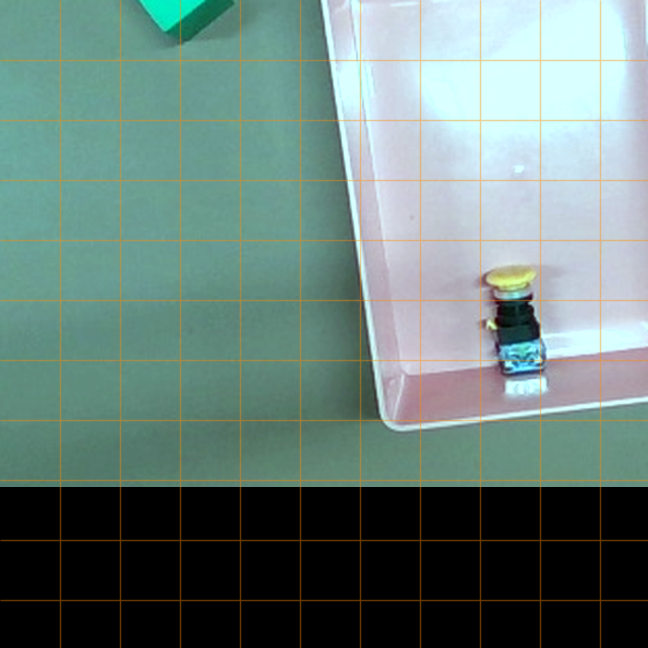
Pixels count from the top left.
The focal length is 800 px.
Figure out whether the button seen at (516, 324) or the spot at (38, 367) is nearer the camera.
button seen at (516, 324)
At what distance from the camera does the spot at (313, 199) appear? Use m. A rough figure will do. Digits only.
0.63
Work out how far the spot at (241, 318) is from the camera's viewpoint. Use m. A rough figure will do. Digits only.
0.66
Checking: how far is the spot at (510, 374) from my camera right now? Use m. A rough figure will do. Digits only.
0.60
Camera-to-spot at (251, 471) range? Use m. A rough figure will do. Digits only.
0.67
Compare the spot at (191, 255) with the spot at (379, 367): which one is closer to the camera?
spot at (379, 367)
